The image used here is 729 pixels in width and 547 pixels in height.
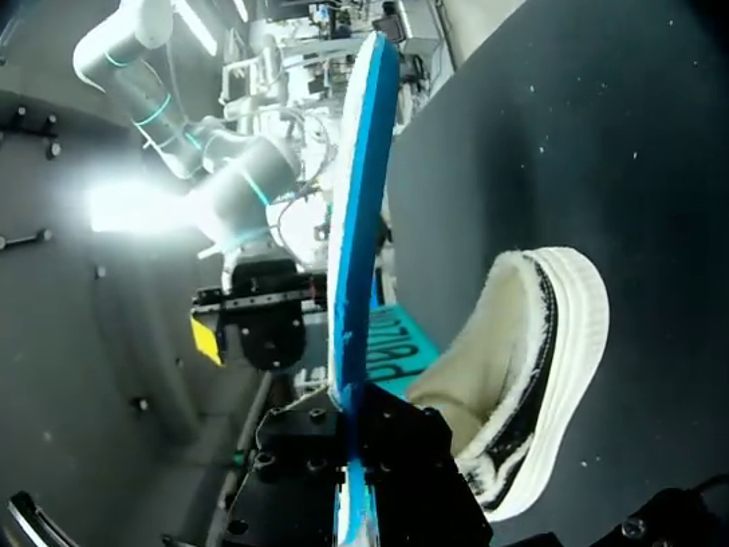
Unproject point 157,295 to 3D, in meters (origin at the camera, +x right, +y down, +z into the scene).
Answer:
(-2.267, 0.224, 2.503)

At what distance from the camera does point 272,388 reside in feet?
15.28

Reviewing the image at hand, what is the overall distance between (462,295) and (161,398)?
3.32 meters

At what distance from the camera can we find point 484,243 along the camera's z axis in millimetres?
255

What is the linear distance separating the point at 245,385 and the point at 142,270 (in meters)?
2.61

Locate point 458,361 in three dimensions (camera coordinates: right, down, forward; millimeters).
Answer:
(67, 61, 186)

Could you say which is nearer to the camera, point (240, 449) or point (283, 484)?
point (283, 484)

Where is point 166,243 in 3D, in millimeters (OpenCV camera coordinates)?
(-2303, -376, 2722)

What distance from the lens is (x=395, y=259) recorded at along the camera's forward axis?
27.60 inches

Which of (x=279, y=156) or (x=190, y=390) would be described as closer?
(x=279, y=156)

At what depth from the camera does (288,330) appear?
0.27m

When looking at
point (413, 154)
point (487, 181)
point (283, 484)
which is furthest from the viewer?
point (413, 154)

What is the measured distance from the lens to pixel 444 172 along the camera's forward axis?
32.2 cm

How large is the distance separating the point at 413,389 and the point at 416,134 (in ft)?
1.20

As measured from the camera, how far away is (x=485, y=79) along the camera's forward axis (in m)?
0.18

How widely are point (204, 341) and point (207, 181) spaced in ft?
0.90

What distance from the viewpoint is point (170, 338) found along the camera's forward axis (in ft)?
8.71

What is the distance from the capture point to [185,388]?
109.36 inches

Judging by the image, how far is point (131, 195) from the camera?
1.56 m

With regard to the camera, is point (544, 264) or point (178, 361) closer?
point (544, 264)

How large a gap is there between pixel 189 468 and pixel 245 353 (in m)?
3.35

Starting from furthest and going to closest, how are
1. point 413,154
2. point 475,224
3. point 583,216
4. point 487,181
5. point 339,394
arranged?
point 413,154
point 475,224
point 487,181
point 583,216
point 339,394

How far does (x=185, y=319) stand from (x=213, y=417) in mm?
1421
